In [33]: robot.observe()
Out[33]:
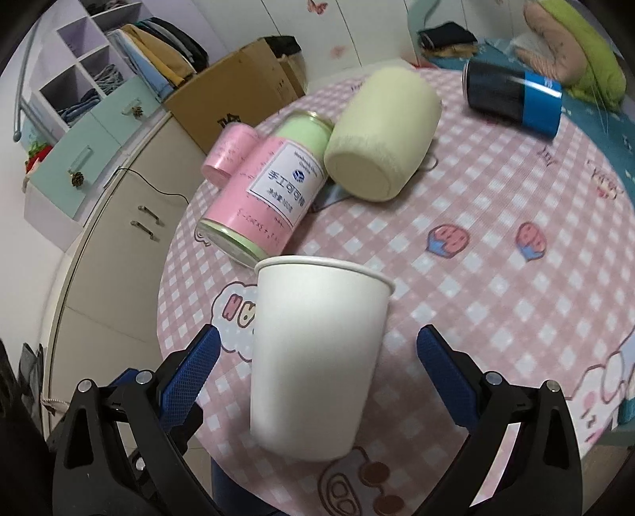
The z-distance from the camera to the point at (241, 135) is 25.2 centimetres.
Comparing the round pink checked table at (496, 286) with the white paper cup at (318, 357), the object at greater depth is the round pink checked table.
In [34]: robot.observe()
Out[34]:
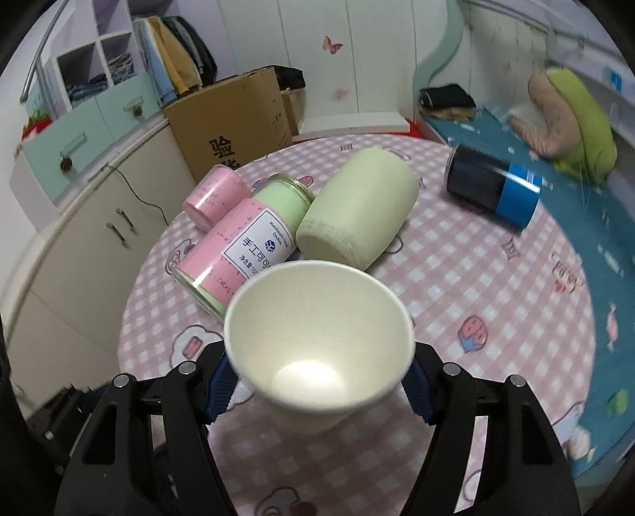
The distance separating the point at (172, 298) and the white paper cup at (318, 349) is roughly 20.5 centimetres.
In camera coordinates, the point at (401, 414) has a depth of 13.6 centimetres.
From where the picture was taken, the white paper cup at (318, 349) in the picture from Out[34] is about 11.2 centimetres away.
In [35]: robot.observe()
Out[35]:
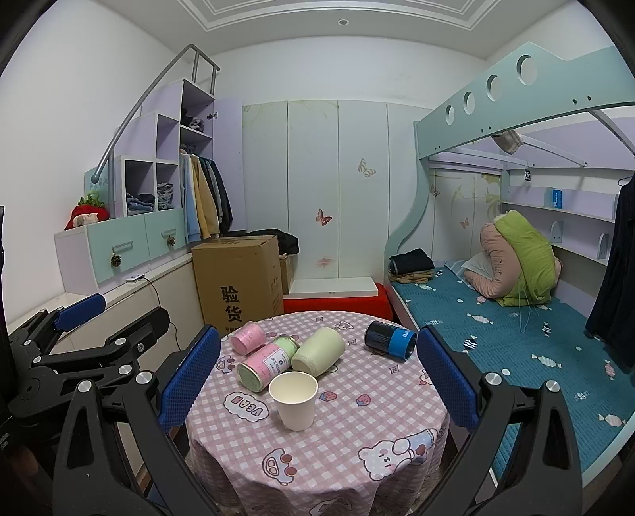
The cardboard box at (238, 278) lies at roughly 129.3 centimetres from the camera.
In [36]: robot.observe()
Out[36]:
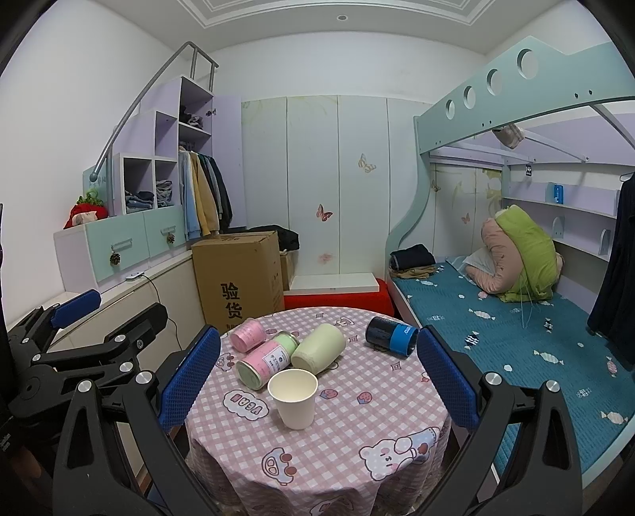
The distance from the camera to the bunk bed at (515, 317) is 100.2 centimetres.
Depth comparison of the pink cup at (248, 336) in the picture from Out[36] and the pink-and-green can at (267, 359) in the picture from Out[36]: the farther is the pink cup.
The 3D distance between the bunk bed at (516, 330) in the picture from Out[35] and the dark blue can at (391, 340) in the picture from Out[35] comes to 99.7 centimetres.
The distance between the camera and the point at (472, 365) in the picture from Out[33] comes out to 7.4 centimetres.
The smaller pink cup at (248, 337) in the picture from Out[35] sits 54.9 centimetres from the camera.
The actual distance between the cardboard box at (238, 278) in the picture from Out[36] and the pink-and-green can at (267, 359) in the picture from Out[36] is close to 92.2 centimetres.
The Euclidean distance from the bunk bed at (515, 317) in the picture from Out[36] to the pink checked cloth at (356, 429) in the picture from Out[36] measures 124.2 centimetres.
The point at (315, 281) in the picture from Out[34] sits 11.7 centimetres from the camera.
